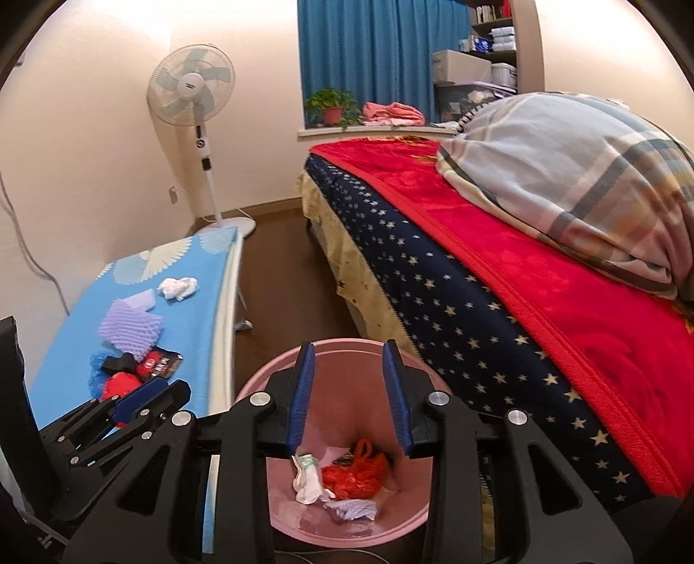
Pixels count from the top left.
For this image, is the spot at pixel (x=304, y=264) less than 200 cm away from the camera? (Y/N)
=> Y
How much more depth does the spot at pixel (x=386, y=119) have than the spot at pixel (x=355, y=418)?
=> Around 111.8 cm
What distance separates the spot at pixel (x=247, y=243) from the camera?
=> Around 137.7 cm
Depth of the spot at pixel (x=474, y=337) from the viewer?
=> Around 20.9 cm
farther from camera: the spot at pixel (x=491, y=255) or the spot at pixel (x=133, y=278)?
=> The spot at pixel (x=133, y=278)
